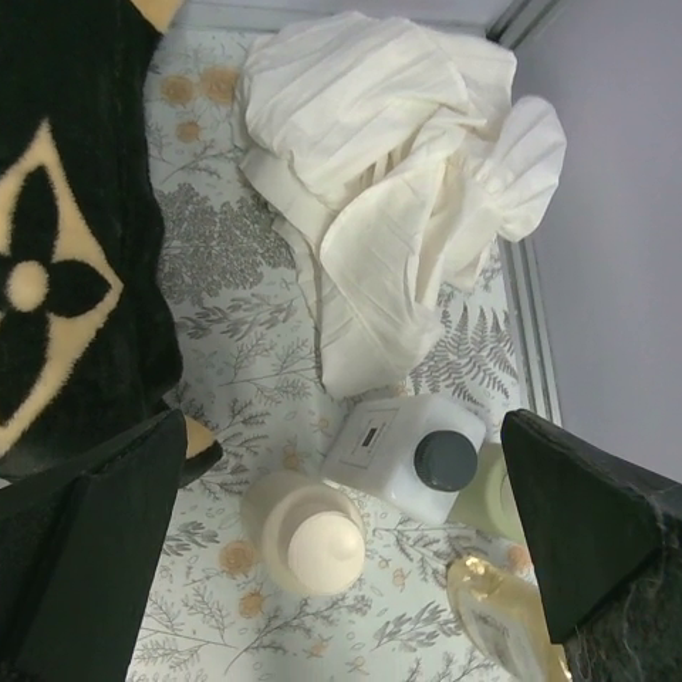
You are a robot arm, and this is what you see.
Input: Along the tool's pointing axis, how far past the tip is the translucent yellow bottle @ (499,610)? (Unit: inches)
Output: Still 1.3 inches.
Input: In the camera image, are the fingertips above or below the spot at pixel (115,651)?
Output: In the camera image, the fingertips are above the spot at pixel (115,651).
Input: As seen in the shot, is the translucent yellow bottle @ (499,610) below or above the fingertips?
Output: The translucent yellow bottle @ (499,610) appears below the fingertips in the shot.
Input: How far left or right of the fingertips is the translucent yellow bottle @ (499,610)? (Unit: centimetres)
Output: Best guess: 11.3 centimetres right.
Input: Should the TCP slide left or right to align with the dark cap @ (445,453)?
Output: Right for the dark cap @ (445,453).
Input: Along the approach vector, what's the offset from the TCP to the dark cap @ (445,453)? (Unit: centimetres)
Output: Close to 7.7 centimetres.
